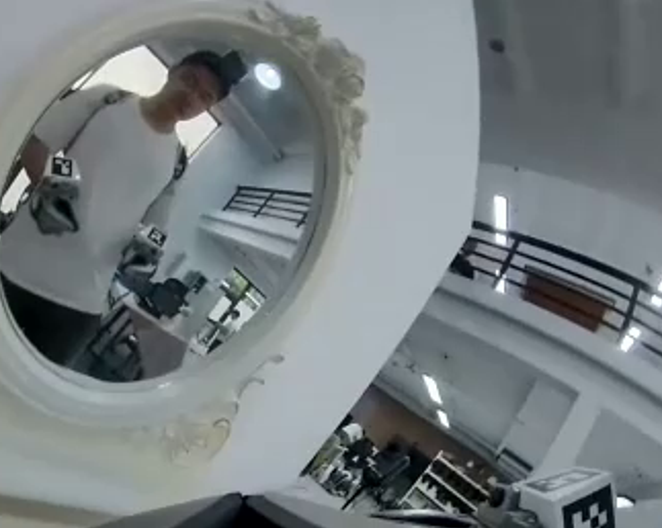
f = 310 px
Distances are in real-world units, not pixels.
Next, the distance between the point at (x=5, y=134) and the point at (x=44, y=91). Answer in a sentence.
The segment joining the point at (x=5, y=134) and the point at (x=44, y=91) has a length of 2 in.
If I'm looking through this camera, how far away is the point at (x=310, y=301)? Answer in a sentence.
Along the camera's viewing axis, the point at (x=310, y=301) is 23 in out.
How far does the camera sit from the point at (x=324, y=359)? Answer in a sentence.
The camera sees the point at (x=324, y=359) at a depth of 28 in.
Would you say the point at (x=3, y=156) lies more than 4 in from where the camera is? Reply YES or NO.
YES
How much deeper does the point at (x=183, y=428) sit in the image than the point at (x=5, y=134)? Answer in a sentence.
The camera's distance to the point at (x=183, y=428) is greater than its distance to the point at (x=5, y=134) by 9 in.
Can you tell how far the point at (x=193, y=375) is from the camera? Answer in a sentence.
The z-distance from the camera to the point at (x=193, y=375) is 18 in.
The point at (x=44, y=91) is how far from the camera? Answer in a sentence.
The camera sees the point at (x=44, y=91) at a depth of 9 in.
